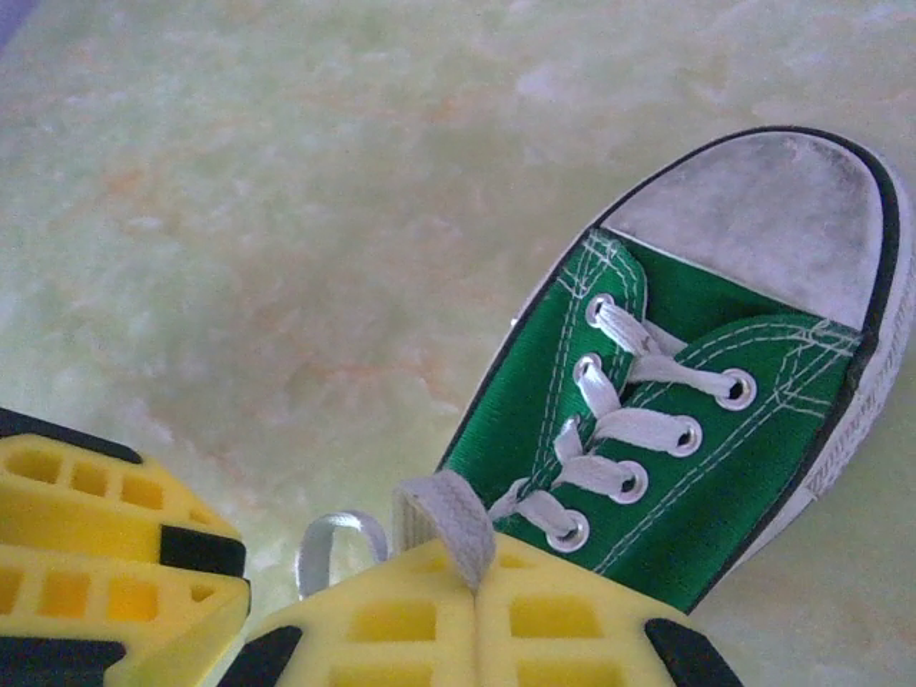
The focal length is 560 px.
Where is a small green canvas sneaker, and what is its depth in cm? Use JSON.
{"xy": [692, 375], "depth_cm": 12.7}
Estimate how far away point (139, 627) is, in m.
0.104
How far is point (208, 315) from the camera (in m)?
0.258
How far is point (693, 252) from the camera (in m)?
0.141
